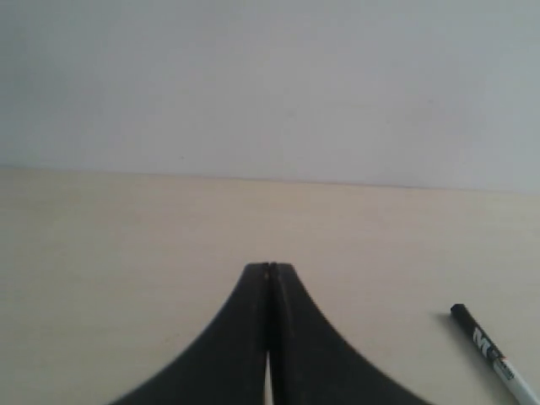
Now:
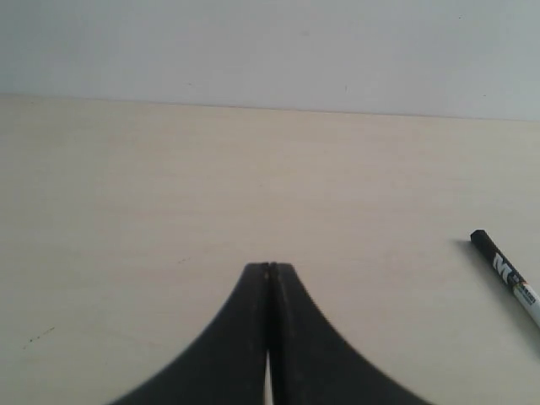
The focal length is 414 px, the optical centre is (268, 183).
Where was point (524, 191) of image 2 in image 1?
[500, 262]
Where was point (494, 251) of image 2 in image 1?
[473, 325]
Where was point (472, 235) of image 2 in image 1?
[452, 309]
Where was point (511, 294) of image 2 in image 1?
[491, 369]
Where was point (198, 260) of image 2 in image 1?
[186, 339]
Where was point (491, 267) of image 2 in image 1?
[471, 341]
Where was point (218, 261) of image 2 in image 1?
hidden
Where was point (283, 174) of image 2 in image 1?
[270, 246]
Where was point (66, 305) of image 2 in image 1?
[54, 390]
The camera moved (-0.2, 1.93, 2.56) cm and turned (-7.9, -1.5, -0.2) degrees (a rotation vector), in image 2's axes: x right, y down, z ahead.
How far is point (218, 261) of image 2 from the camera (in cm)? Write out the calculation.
Same point in image 1: hidden, so can't triangulate
Depth by eye ≈ 38.0 cm
